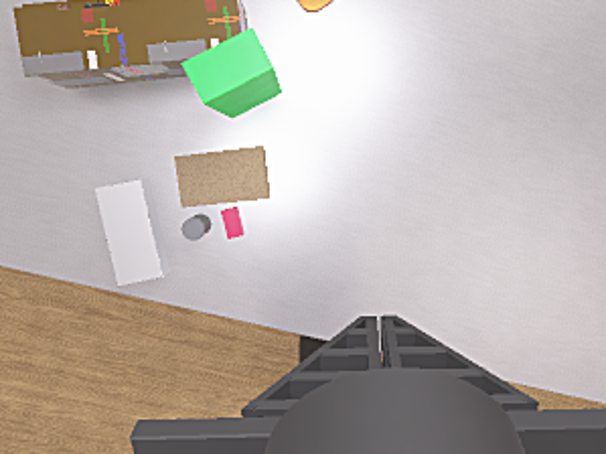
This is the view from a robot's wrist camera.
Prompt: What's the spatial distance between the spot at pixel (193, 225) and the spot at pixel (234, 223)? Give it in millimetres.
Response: roughly 59 millimeters

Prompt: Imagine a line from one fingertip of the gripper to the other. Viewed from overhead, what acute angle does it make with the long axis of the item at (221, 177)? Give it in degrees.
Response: roughly 6 degrees

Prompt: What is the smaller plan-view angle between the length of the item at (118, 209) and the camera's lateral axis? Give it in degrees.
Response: roughly 78 degrees

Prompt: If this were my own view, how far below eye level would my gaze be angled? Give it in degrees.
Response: roughly 82 degrees

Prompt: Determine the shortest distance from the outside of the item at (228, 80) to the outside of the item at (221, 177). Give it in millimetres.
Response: roughly 44 millimeters

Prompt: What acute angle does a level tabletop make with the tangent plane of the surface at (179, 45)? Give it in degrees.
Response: roughly 0 degrees

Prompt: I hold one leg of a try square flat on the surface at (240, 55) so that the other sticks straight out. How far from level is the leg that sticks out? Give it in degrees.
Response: roughly 90 degrees

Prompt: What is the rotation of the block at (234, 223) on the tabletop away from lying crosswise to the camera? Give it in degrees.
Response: roughly 76 degrees

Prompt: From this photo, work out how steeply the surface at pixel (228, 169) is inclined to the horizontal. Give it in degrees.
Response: roughly 18 degrees

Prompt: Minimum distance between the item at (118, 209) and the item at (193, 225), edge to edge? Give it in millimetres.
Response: roughly 41 millimeters

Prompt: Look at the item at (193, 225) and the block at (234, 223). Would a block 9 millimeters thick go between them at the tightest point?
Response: yep

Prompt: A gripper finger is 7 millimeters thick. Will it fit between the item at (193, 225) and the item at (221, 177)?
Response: yep

